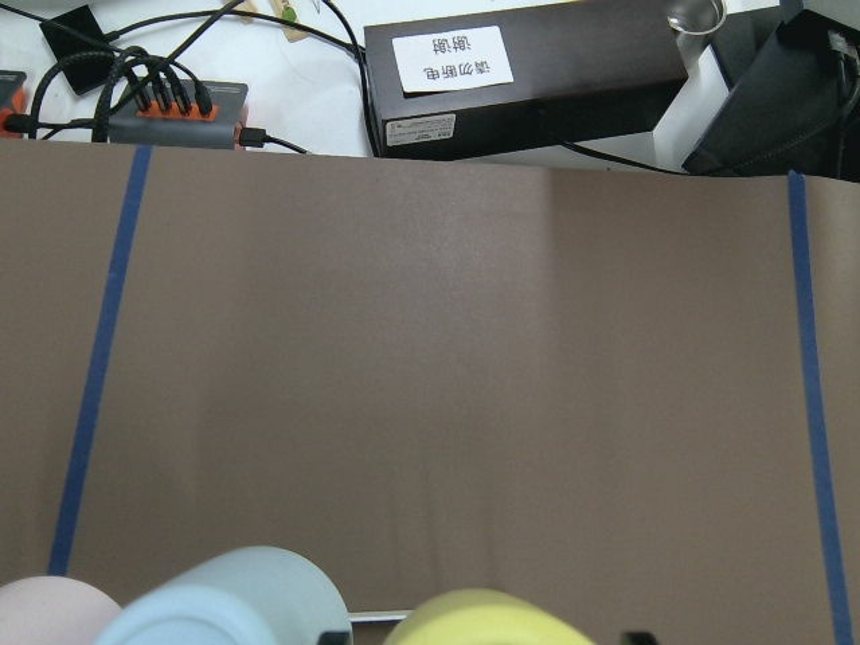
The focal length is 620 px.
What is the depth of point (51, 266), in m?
0.353
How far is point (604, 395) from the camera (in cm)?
34.7
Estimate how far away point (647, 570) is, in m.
0.322
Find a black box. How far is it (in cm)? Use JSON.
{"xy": [598, 73], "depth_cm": 44.8}
